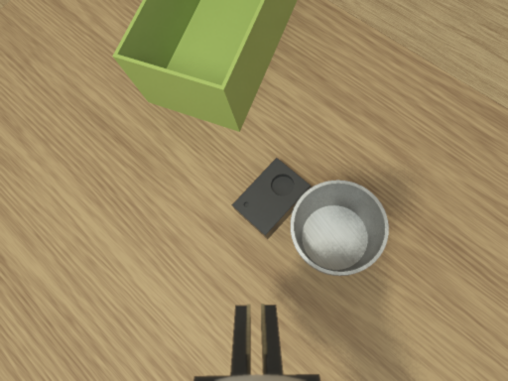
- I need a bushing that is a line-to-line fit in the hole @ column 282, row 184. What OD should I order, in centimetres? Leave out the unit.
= 2
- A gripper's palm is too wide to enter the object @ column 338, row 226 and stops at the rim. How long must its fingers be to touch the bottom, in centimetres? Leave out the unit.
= 5
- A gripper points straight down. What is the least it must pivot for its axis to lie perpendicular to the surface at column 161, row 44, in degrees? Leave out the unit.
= 90
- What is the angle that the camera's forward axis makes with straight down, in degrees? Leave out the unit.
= 18
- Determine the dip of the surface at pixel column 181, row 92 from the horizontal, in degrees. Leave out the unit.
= 90
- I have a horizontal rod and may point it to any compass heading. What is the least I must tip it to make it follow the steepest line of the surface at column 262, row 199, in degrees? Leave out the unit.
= 0
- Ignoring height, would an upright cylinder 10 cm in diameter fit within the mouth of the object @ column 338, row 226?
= No.
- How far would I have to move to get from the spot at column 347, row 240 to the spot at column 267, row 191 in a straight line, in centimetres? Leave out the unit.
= 8
